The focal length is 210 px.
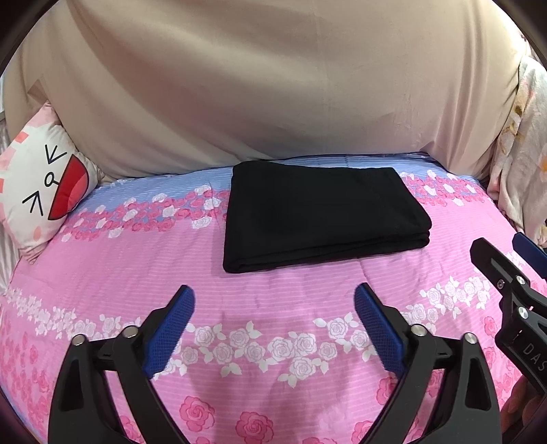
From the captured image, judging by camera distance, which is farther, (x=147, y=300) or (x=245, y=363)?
(x=147, y=300)

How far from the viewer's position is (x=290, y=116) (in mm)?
345

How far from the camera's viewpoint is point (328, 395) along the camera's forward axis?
0.472 feet

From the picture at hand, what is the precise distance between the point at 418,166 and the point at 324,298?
0.47 meters

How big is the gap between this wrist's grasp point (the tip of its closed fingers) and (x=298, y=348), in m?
0.10

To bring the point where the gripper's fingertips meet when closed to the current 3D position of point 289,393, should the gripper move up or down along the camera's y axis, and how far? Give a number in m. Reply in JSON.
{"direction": "down", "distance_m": 0.115}

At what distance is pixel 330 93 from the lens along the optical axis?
303 mm

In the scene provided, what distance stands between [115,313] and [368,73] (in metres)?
0.55

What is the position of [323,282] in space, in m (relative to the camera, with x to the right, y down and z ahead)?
(0.058, 0.065, 0.244)

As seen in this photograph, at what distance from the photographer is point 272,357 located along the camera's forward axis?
0.18 metres

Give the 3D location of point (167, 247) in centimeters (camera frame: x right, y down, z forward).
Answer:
(-16.7, 2.9, 29.7)

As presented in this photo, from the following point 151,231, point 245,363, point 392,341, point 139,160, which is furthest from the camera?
point 139,160

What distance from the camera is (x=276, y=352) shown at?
0.18 meters

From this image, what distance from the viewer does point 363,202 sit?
32.8cm

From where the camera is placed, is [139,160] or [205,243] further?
[139,160]

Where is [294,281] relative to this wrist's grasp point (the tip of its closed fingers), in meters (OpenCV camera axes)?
(0.023, 0.029, 0.117)

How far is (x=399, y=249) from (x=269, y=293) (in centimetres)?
19.4

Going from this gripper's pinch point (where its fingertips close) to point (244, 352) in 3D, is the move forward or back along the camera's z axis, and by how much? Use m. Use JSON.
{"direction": "forward", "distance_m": 0.053}

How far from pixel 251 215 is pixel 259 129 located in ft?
0.59

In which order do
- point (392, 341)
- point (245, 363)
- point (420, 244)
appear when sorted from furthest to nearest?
point (420, 244) → point (245, 363) → point (392, 341)

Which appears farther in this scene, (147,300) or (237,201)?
(237,201)

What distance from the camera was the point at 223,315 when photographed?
0.21m

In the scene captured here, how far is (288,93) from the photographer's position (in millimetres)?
301

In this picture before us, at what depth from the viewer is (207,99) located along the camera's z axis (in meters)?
0.31

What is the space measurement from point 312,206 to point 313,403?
0.27 metres

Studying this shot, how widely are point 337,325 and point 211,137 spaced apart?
398 millimetres

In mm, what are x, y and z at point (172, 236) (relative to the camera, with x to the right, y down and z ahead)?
(-167, 13, 317)
